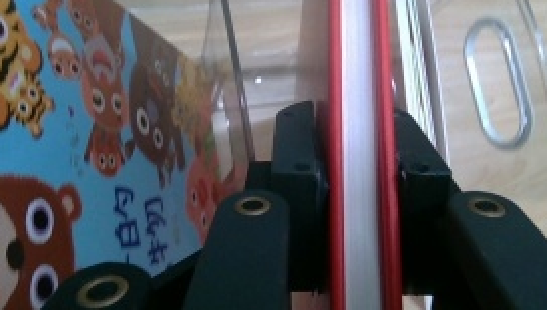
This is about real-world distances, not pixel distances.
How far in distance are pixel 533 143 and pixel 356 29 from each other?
19.6cm

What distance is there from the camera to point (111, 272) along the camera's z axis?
0.064 m

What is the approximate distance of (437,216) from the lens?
3.14 inches

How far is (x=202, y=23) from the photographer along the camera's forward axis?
13.53 inches

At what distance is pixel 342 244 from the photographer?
7.8 centimetres

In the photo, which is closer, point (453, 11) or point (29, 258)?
point (29, 258)

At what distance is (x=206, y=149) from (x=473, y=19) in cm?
19.0

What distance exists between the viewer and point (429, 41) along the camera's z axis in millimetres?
231

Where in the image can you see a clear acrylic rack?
(515,81)

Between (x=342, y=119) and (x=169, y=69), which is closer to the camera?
(x=342, y=119)

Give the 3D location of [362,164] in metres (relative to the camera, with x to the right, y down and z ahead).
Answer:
(0.017, 0.002, 0.083)

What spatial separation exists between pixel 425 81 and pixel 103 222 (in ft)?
0.554

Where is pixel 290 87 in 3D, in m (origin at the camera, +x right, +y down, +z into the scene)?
(0.014, -0.054, 0.348)

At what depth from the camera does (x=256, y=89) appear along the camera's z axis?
1.124 feet

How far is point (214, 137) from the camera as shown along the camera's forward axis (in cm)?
31.6

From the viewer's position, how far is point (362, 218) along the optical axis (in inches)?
3.14

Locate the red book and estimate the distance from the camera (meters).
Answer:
(360, 43), 0.089 meters

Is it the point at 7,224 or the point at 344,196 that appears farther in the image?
the point at 7,224

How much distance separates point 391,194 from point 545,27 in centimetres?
44.3
